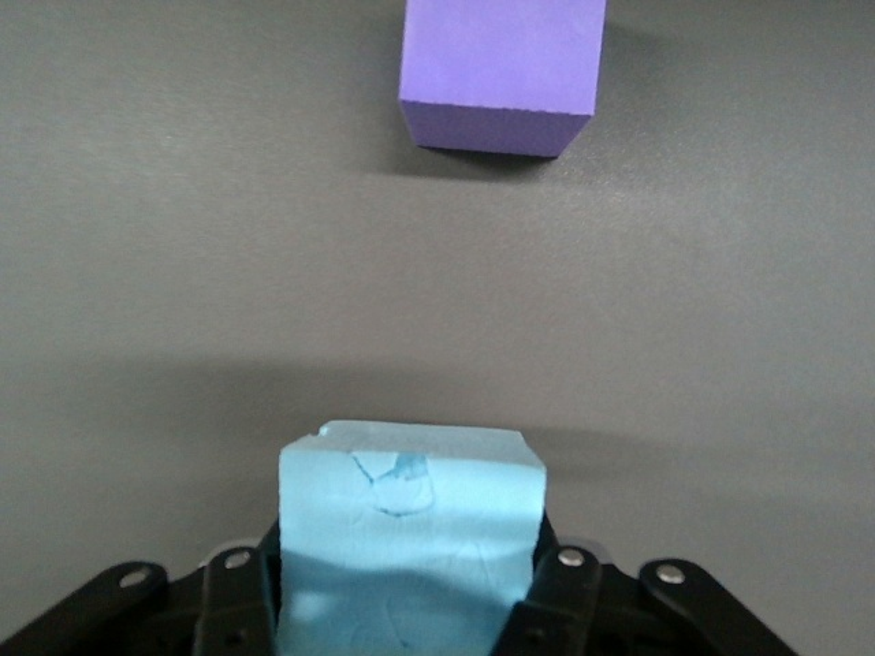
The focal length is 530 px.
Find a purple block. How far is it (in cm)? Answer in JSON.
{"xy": [499, 74], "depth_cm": 16.4}
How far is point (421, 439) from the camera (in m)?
0.148
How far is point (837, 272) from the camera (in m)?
0.222
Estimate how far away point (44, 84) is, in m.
0.226
